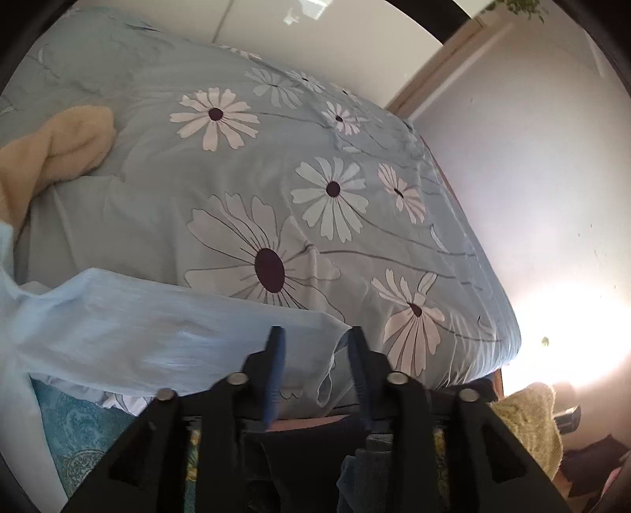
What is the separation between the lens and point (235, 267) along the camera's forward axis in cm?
26.8

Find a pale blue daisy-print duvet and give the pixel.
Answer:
(276, 177)

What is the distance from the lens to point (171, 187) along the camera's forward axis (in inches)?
10.73

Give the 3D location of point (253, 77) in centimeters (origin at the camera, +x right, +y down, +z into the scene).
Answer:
(-17.9, -57.5, 53.9)

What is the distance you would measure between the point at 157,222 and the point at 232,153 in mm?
200

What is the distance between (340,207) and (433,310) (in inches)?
10.28

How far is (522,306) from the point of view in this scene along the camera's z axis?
1272 millimetres

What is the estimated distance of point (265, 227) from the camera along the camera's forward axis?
32.4cm

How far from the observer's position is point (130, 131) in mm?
282

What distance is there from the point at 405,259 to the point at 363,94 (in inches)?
43.63

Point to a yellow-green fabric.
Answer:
(528,418)

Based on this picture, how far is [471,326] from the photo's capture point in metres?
0.45

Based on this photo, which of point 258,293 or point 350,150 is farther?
point 350,150

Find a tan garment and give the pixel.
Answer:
(67, 146)

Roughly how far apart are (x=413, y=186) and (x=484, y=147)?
4.871ft

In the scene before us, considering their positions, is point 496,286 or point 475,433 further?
point 496,286

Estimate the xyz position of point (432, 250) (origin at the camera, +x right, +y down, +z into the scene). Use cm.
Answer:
(27.8, -4.9, 52.5)

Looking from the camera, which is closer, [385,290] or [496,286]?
[385,290]

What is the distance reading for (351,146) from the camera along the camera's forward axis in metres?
0.57

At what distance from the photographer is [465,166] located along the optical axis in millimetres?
1574
